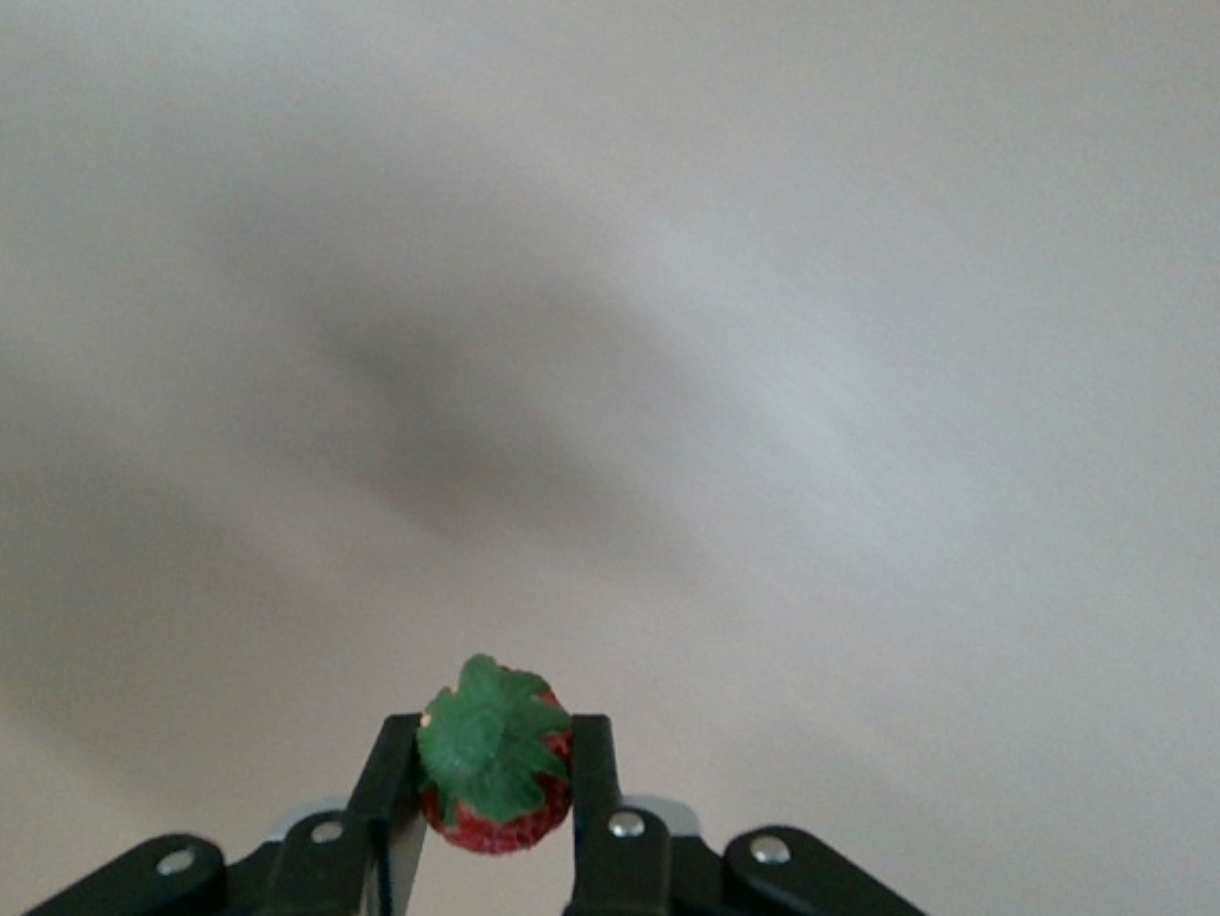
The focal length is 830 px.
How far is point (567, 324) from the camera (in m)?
0.290
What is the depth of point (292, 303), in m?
0.298
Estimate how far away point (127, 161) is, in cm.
29.6
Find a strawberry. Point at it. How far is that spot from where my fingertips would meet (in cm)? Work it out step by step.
Where the fingertips would meet: pixel (497, 758), depth ≈ 16.4 cm
Strawberry: pixel (496, 732), depth ≈ 13.4 cm
Ahead = object depth - fingertip depth = 13.4 - 16.4 = -3.0 cm
Right of the fingertips ≈ 0.2 cm
Down from the fingertips ≈ -1.5 cm
Straight-line distance = √(ahead² + right² + down²) = √((-3.0)² + 0.2² + (-1.5)²) = 3.4 cm
